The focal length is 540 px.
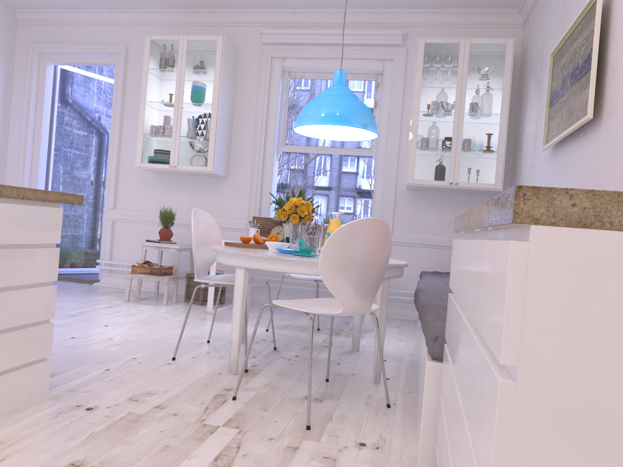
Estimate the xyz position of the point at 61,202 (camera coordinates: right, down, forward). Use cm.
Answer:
(-103, -13, 223)

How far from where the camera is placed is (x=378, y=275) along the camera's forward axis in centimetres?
230

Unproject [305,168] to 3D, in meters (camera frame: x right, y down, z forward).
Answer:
(-0.10, -1.05, 8.76)

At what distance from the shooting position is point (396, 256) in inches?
203

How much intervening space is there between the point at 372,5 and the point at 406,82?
2.58ft

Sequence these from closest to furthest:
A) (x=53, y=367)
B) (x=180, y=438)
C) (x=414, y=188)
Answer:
(x=180, y=438), (x=53, y=367), (x=414, y=188)

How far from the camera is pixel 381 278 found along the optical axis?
7.75ft

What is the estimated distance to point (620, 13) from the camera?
2403mm

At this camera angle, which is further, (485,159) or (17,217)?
(485,159)

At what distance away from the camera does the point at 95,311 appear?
421cm

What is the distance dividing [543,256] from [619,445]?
0.23m

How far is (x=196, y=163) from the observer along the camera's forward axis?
5.15m

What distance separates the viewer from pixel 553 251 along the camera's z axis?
0.62m

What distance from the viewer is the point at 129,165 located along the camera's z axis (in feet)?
18.7

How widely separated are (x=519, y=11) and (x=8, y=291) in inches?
187

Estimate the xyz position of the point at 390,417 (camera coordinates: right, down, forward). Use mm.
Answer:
(339, 785, 2301)

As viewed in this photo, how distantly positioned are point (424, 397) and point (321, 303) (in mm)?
883

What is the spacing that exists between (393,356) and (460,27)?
3.27m

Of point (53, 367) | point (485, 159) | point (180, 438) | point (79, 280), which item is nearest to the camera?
point (180, 438)

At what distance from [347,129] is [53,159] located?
404cm

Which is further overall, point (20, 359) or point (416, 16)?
point (416, 16)

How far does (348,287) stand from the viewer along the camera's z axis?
219cm

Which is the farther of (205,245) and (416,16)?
(416,16)
